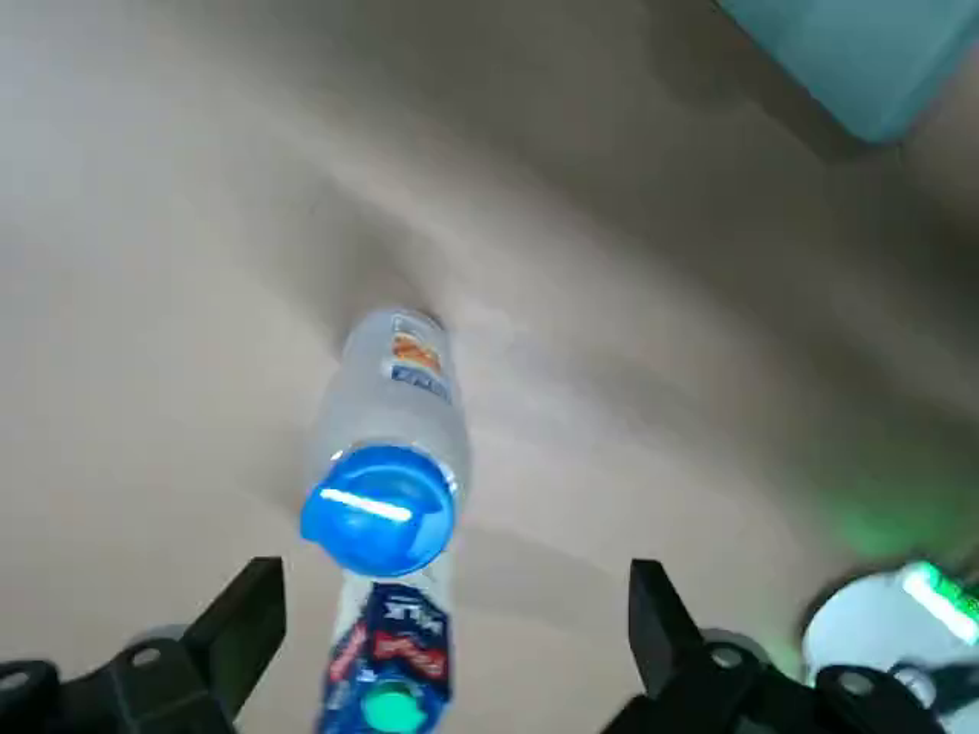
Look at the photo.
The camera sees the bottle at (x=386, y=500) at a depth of 26.3 cm.
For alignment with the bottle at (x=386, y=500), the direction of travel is left.
